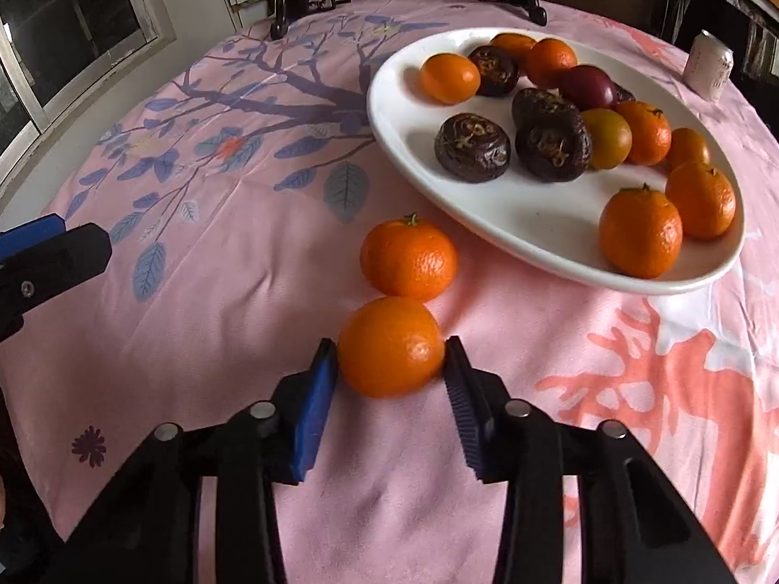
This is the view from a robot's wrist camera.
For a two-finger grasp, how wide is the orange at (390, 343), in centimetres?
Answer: About 3.4 centimetres.
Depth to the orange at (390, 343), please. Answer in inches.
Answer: It's 3.9 inches away.
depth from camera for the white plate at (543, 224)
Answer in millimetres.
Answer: About 144 millimetres.
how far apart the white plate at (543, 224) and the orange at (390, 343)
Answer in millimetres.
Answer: Looks like 95 millimetres.
